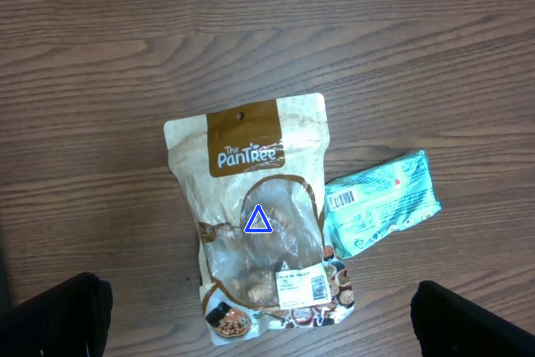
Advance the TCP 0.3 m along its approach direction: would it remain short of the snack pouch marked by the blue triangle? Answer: No.
